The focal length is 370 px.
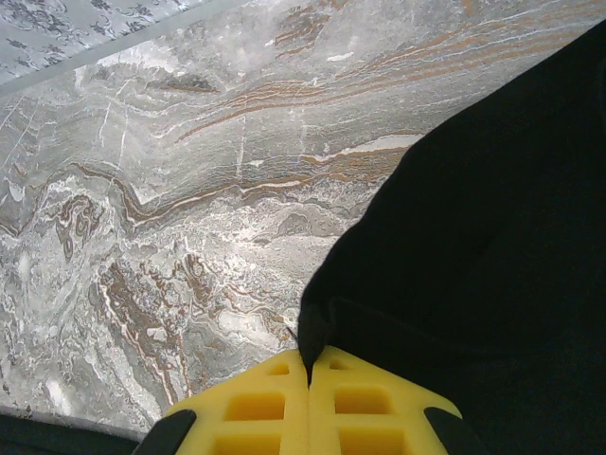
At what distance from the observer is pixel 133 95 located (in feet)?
0.868

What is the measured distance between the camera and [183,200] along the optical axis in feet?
0.732

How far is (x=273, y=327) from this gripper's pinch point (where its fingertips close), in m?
0.090

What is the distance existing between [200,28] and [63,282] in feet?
0.659

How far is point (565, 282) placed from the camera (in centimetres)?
12.6

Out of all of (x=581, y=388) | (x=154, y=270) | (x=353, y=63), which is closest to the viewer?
(x=581, y=388)

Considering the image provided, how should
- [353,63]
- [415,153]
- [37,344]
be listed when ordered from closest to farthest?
[415,153]
[353,63]
[37,344]

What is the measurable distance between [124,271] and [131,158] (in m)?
0.077

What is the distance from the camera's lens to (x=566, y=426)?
119 millimetres

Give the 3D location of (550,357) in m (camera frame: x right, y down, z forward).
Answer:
(0.084, 0.044, 0.124)

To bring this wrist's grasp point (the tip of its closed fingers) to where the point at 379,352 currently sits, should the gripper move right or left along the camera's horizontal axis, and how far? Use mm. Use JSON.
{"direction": "right", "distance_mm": 26}

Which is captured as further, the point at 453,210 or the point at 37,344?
the point at 37,344

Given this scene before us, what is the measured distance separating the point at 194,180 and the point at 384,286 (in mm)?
136

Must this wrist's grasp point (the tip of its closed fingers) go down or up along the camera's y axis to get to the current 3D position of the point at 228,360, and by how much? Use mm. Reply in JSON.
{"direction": "down", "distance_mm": 33}

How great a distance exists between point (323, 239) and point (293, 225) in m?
0.019

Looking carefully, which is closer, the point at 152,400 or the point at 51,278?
the point at 152,400

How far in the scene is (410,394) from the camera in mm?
67

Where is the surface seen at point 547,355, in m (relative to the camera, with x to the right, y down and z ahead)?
(0.083, 0.044, 0.125)

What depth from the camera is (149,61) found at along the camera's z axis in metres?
0.263

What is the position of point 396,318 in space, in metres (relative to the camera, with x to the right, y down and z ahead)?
(0.035, 0.034, 0.140)

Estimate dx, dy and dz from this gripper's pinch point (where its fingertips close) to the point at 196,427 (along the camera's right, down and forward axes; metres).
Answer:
(-0.019, -0.003, -0.034)

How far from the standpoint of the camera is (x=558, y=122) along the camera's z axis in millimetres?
136

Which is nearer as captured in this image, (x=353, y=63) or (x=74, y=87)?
(x=353, y=63)

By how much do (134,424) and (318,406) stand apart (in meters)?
0.194

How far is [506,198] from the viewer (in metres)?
0.139

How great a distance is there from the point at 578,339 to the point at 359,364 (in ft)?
0.294

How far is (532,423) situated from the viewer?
0.123 meters
